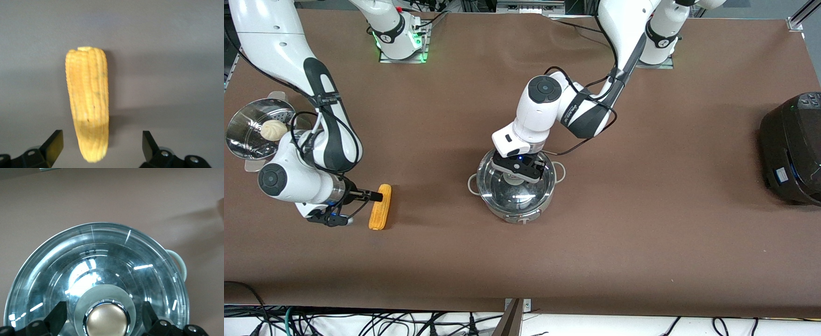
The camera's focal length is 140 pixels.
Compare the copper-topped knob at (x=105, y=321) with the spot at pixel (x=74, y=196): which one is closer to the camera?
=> The copper-topped knob at (x=105, y=321)
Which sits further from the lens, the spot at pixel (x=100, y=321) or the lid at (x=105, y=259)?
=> The lid at (x=105, y=259)
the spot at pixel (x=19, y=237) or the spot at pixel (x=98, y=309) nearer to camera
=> The spot at pixel (x=98, y=309)
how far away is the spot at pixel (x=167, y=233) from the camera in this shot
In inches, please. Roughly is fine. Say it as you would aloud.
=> Fourteen inches
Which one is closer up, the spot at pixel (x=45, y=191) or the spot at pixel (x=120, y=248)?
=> The spot at pixel (x=120, y=248)
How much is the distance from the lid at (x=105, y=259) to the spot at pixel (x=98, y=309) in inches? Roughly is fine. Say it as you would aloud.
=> Three inches
